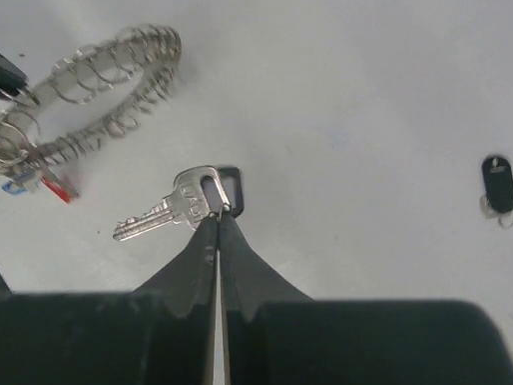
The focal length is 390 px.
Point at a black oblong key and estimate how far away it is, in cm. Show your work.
Position in the image: (496, 167)
Edge pixels: (493, 155), (504, 213)
Span in the image = √((504 - 493)² + (213 - 155)²) = 59 px
Physical span ≈ 4.9 cm
Distance = focal length · physical span / span in the image = 390 · 4.9 / 59 = 32.4 cm
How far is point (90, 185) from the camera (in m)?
0.332
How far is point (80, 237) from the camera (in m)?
0.331
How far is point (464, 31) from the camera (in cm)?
32.7
